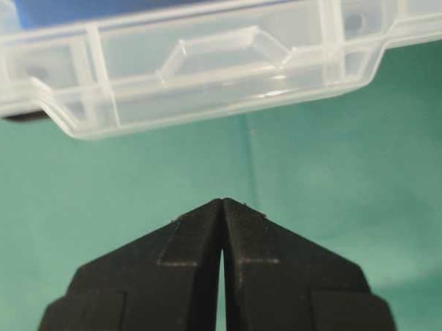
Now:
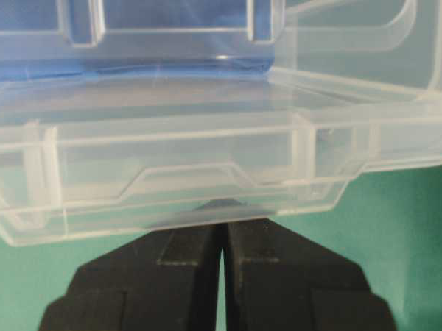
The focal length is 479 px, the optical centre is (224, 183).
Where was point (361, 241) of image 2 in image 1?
[419, 177]
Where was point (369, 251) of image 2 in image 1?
[429, 187]
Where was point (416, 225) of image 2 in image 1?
out of view
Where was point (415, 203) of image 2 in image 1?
out of view
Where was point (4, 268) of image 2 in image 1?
[72, 232]
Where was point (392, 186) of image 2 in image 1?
out of view
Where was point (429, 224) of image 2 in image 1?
out of view
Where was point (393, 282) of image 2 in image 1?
out of view
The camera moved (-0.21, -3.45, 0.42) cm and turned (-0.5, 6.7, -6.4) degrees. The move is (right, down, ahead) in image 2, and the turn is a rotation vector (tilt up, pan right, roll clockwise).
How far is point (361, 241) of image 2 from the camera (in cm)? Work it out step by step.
Match in image 1: (419, 177)
Lens distortion: small
Without the rotation = (419, 177) rotated by (0.5, -6.7, 6.4) degrees = (356, 191)
Shift in y = 191 - 241 = -50 px
Pixels from centre = 191 - 183 = 8 px
Depth = (focal length · move down - pixels from centre · move ahead) / shift = (479 · (-3.45) - 8 · 0.42) / (-50) = (-1652.55 - 3.36) / (-50) = -1655.91 / (-50) = 33.1 cm
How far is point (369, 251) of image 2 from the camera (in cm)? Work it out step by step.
Match in image 1: (429, 187)
Lens distortion: small
Without the rotation = (429, 187) rotated by (0.5, -6.7, 6.4) degrees = (364, 202)
Shift in y = 202 - 251 = -49 px
Pixels from centre = 202 - 183 = 19 px
Depth = (focal length · move down - pixels from centre · move ahead) / shift = (479 · (-3.45) - 19 · 0.42) / (-49) = (-1652.55 - 7.98) / (-49) = -1660.53 / (-49) = 33.9 cm
